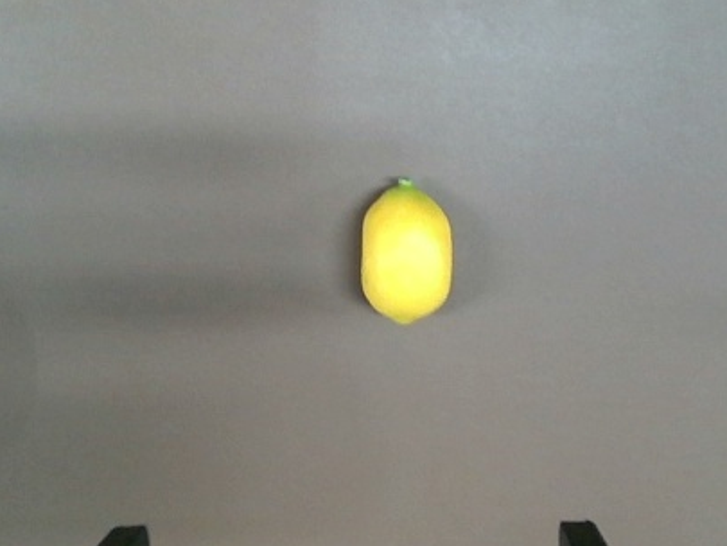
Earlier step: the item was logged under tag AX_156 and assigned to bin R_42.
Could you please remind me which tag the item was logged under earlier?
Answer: Tag AX_156
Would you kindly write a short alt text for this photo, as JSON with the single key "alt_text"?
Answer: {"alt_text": "A yellow lemon with a green stem end on a plain grey surface, seen from above"}
Estimate how far the lemon seen at 408,255 sits to the left or right of the gripper tips.
Answer: 17 millimetres to the right
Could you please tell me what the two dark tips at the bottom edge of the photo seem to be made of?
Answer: They look like a matte black material, possibly plastic or rubber, though it's hard to be certain from the photo.
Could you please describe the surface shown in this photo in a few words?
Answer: A plain, smooth grey surface
